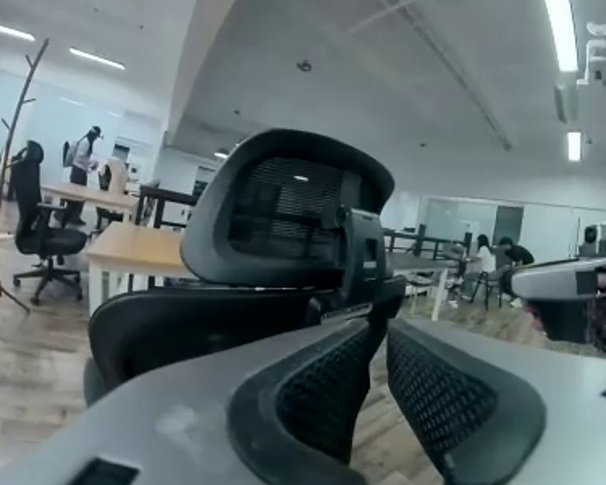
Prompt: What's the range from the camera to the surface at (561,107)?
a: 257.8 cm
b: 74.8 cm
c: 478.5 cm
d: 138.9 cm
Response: d

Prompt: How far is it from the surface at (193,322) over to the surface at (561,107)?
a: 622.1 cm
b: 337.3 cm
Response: b

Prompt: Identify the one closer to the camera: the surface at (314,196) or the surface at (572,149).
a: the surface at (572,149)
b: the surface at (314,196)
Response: b

